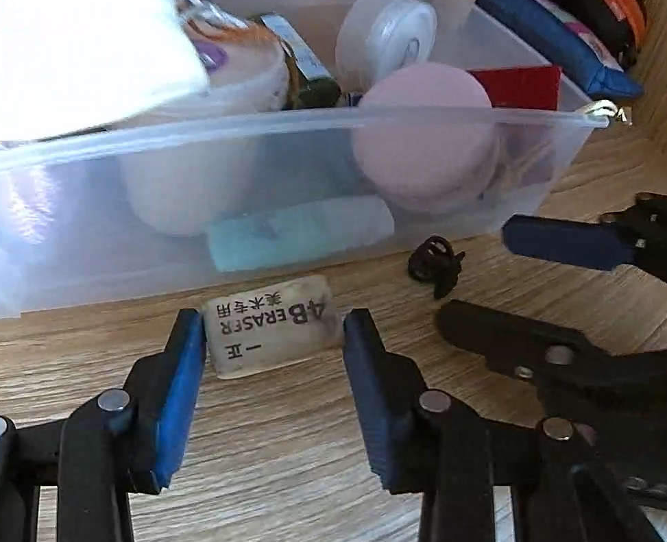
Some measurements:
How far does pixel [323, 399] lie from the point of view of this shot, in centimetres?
13.4 cm.
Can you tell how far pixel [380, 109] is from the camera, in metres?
Looks like 0.101 m.
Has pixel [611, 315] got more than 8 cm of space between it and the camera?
Yes.
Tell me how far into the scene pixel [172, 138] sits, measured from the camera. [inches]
About 3.3 in from the camera.
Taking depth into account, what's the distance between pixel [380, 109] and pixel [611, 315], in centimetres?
Approximately 16.7 cm.
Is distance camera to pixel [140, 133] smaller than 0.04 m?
No.
